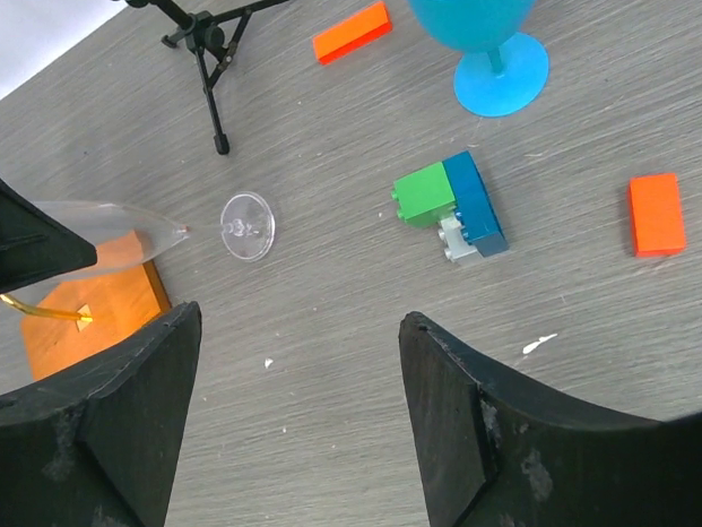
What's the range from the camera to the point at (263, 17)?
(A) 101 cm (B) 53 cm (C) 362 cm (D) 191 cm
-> B
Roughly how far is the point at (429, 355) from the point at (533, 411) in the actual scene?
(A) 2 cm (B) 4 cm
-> B
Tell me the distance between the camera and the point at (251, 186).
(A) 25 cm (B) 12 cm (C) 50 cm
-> C
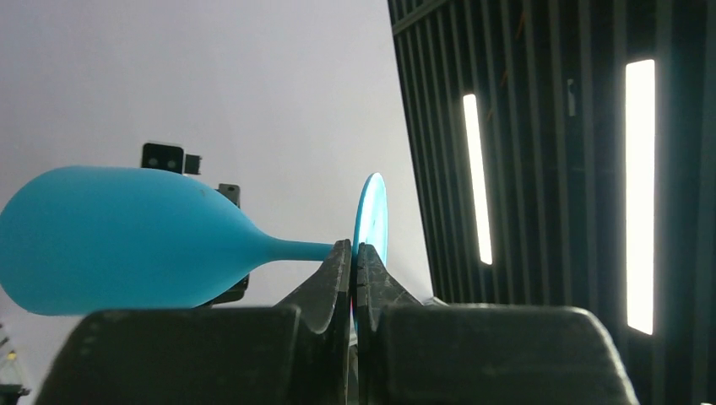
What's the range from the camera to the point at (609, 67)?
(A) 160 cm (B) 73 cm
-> A
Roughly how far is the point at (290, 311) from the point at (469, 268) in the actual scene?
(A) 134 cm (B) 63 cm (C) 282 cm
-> C
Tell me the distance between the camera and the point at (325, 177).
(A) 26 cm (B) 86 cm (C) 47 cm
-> B
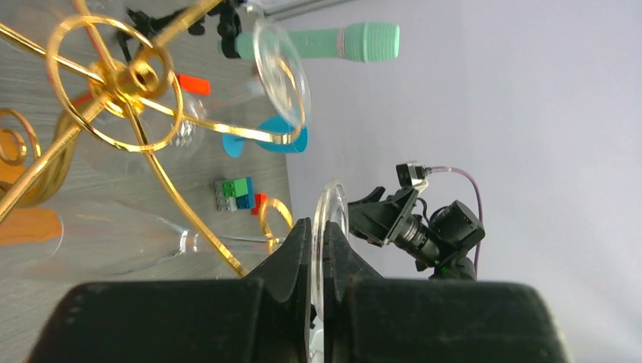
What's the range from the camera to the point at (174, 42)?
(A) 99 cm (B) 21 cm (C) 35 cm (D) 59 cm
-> D
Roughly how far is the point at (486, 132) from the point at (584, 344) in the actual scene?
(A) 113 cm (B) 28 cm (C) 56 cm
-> C
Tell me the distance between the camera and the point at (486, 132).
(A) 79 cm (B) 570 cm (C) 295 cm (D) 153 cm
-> A
